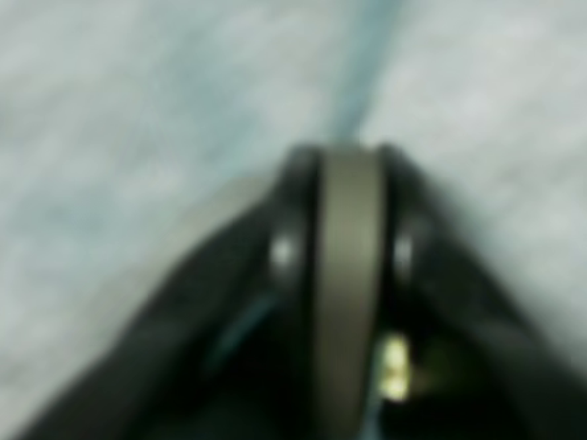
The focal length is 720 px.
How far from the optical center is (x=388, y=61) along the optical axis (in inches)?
5.03

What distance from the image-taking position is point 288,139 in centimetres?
12.9

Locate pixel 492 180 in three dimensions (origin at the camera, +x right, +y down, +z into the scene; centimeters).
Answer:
(3.6, -0.7, 12.7)

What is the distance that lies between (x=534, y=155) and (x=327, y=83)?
0.039 m

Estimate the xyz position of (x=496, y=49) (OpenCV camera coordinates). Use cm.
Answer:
(3.6, -3.0, 12.7)

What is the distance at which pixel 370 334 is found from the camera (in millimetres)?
101

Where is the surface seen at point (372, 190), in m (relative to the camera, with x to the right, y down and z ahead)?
(0.011, -0.004, 0.101)

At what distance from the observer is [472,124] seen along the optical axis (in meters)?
0.127

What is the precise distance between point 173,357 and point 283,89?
0.210ft

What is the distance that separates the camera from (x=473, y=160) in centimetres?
12.7

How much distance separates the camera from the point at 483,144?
12.7cm

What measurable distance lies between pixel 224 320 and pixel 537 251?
6.7cm

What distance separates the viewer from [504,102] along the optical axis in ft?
0.416

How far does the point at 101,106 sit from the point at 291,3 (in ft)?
0.123

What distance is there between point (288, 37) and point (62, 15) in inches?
1.50

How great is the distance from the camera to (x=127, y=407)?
0.071 meters

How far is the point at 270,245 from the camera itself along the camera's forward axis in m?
0.098
